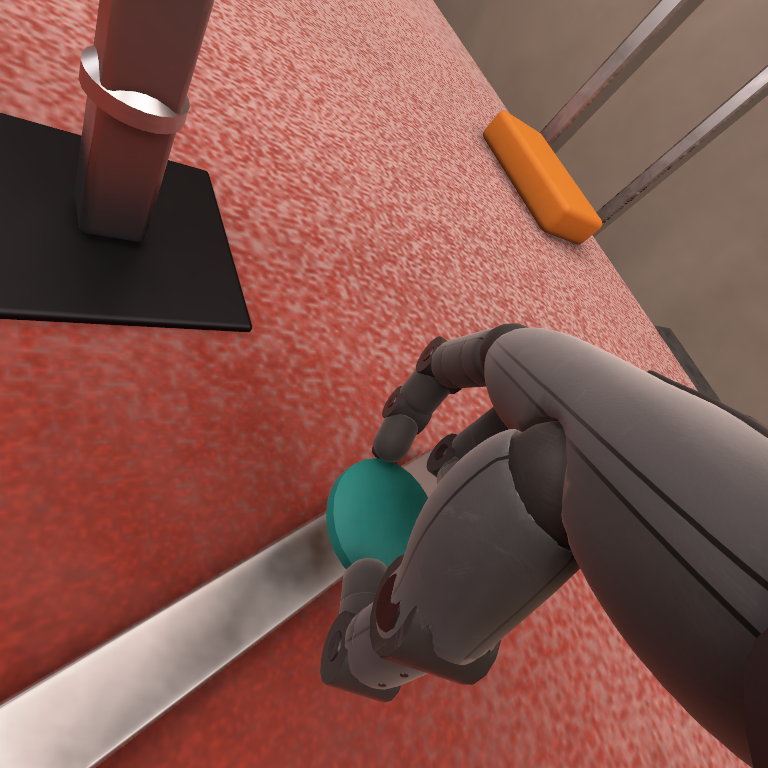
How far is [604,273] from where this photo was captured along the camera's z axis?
0.742 meters

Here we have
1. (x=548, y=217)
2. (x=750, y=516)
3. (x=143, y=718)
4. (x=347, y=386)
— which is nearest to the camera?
(x=750, y=516)

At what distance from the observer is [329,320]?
0.989ft

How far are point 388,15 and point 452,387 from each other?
0.895m

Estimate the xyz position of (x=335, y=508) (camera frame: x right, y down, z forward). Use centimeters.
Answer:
(-1.7, 4.4, 16.1)

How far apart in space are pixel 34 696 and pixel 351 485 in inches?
4.33

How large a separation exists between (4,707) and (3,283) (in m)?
0.158

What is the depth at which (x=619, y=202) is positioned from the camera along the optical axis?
1.410 m

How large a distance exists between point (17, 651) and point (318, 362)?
182 mm

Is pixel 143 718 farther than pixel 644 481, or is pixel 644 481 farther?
pixel 143 718

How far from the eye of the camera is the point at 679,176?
1.807 metres

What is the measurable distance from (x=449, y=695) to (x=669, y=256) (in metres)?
2.093

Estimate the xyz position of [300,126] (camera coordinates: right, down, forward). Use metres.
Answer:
(-0.076, -0.236, 0.412)

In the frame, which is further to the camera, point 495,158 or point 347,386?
point 495,158

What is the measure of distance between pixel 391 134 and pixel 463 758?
562mm

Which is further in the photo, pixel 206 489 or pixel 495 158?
pixel 495 158

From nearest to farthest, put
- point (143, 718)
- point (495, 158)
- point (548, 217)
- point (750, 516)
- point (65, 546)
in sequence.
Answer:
1. point (750, 516)
2. point (143, 718)
3. point (65, 546)
4. point (548, 217)
5. point (495, 158)

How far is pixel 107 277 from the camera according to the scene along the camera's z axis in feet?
0.721

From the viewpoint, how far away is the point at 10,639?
142 mm

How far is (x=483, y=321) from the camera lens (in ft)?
1.387

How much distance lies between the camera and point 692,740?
29.6 centimetres

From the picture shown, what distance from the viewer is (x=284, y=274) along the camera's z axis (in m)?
0.299

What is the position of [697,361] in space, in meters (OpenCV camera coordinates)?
(1.236, -0.089, 1.776)
